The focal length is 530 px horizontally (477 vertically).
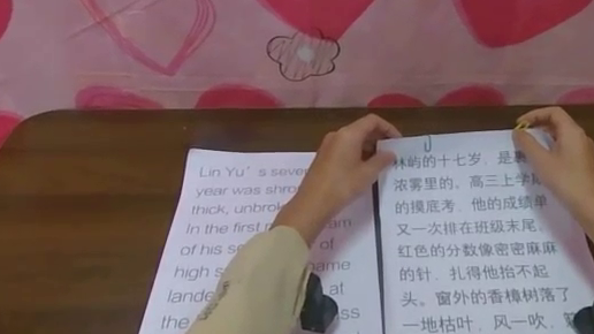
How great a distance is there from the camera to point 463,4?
558mm

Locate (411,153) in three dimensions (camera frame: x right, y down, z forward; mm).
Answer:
(124, -15, 570)

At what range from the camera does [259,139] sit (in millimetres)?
673

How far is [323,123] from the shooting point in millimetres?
712

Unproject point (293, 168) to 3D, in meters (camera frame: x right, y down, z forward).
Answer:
(-0.003, 0.001, 0.639)

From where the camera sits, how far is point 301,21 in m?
0.598

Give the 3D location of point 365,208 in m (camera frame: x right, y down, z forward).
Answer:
(0.074, 0.050, 0.587)

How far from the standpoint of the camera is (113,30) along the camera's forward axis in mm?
645

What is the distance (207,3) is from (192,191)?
0.756 ft

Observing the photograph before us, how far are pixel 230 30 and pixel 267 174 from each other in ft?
0.621

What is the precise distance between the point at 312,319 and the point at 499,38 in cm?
39.4

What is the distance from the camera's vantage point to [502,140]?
0.554m

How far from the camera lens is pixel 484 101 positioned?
2.236ft

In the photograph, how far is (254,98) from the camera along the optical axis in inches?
28.02

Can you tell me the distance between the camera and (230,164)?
0.644m
